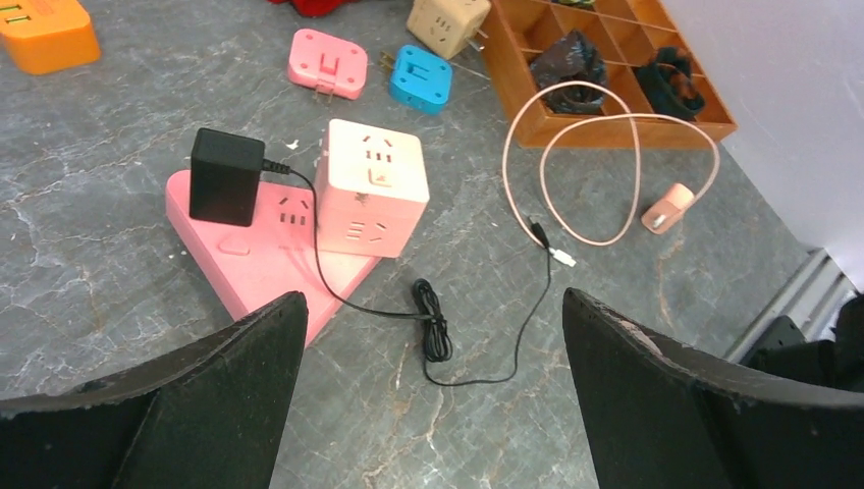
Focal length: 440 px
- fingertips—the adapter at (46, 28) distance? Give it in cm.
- 31.7 cm.
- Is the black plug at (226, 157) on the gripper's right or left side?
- It's left for the black plug at (226, 157).
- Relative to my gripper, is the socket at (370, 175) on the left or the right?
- Left.
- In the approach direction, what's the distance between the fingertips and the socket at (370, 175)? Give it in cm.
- 10.9 cm ahead.
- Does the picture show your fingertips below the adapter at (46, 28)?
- Yes.
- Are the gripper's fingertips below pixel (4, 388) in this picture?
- No.
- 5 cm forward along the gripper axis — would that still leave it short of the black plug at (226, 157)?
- yes
